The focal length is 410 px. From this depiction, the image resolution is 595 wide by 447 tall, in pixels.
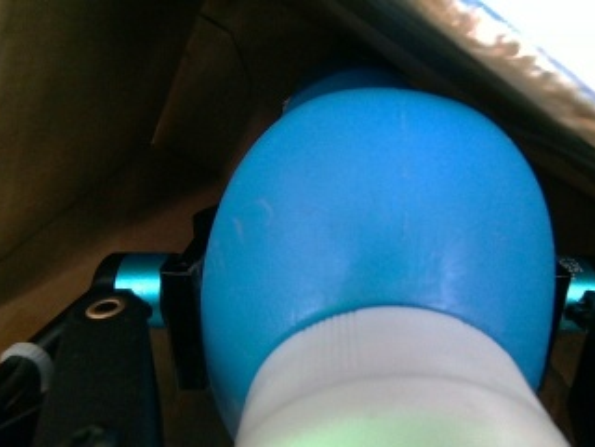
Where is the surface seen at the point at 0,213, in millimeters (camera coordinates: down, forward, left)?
(-2, 96, 70)

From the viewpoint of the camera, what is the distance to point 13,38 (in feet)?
0.252

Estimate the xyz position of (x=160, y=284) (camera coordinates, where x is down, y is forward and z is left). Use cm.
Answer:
(1.2, 8.2, 2.8)

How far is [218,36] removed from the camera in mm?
190

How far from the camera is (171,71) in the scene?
0.616 ft

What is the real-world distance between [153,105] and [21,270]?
0.101 metres

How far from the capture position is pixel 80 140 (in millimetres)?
123

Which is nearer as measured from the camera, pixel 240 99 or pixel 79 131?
pixel 79 131

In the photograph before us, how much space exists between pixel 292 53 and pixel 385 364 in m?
0.172

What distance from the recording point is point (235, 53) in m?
0.193

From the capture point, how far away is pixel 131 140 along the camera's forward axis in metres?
0.171

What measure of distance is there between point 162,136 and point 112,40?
94 millimetres

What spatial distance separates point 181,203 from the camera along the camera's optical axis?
174 mm

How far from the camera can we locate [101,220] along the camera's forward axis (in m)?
0.137

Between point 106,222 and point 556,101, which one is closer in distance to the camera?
point 556,101

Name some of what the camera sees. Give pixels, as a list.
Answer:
- blue bottle (376, 231)

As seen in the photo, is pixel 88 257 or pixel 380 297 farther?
pixel 88 257

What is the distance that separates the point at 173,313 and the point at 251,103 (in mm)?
140
